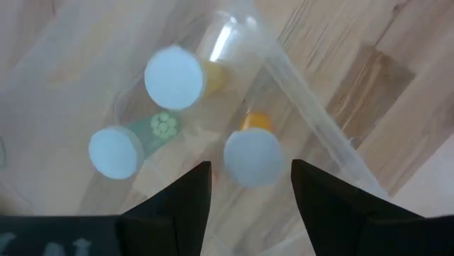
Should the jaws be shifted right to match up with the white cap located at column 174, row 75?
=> No
